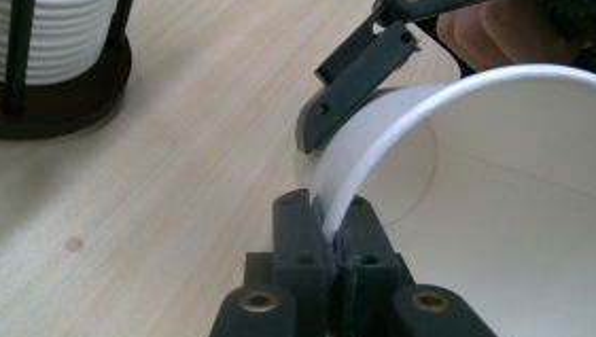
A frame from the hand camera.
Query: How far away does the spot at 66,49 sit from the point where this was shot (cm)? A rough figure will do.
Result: Approximately 18 cm.
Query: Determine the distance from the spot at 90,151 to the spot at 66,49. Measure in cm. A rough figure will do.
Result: 4 cm
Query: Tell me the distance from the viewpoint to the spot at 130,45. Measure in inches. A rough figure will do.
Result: About 9 in.
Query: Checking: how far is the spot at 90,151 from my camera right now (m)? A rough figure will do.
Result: Somewhere near 0.20 m.
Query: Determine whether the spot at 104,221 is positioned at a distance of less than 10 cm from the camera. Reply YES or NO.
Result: NO
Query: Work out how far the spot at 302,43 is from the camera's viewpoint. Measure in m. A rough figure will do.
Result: It's about 0.34 m away.
